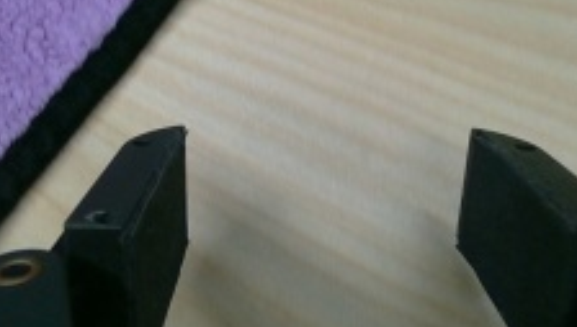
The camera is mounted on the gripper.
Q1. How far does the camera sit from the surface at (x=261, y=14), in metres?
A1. about 0.143 metres

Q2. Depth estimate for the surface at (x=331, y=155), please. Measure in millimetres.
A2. about 125 millimetres

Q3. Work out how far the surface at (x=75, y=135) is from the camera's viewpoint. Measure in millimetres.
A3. about 128 millimetres

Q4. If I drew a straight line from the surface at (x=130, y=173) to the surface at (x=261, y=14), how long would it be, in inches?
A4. about 3.0 inches

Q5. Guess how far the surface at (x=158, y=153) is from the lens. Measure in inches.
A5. about 3.3 inches

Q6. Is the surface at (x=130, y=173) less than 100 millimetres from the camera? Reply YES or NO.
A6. YES

